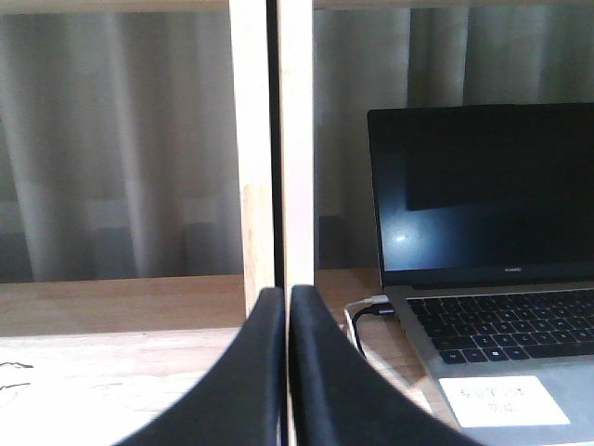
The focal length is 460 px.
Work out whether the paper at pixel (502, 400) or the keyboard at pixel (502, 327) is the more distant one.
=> keyboard
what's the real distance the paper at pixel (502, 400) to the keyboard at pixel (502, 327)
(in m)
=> 0.105
